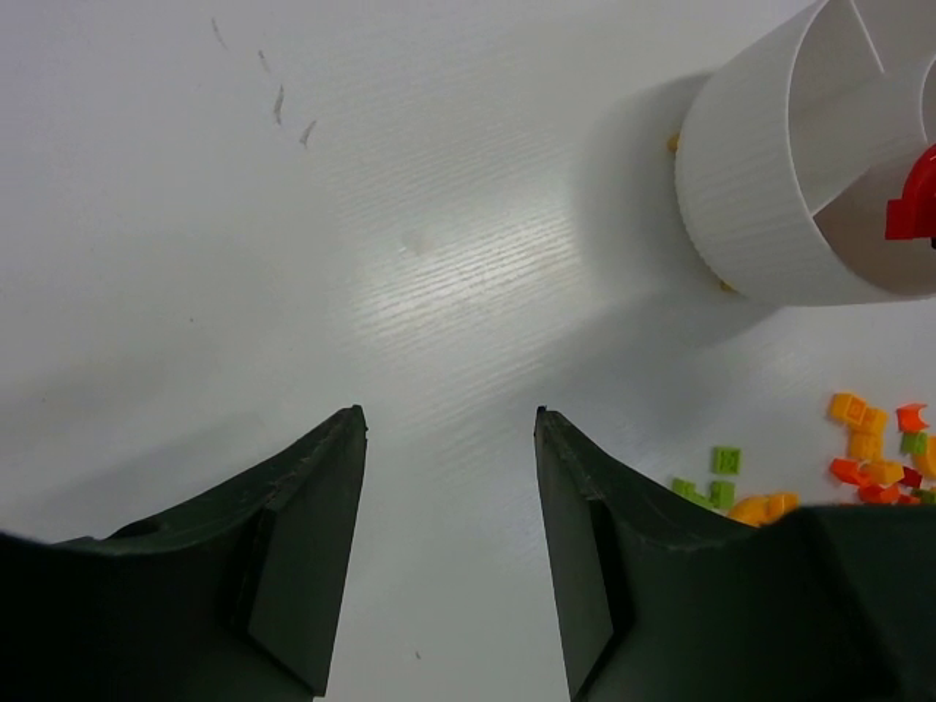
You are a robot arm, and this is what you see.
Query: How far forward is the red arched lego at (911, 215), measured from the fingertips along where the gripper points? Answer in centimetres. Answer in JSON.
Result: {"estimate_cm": 10.4}
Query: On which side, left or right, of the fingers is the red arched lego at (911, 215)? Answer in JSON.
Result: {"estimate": "right"}
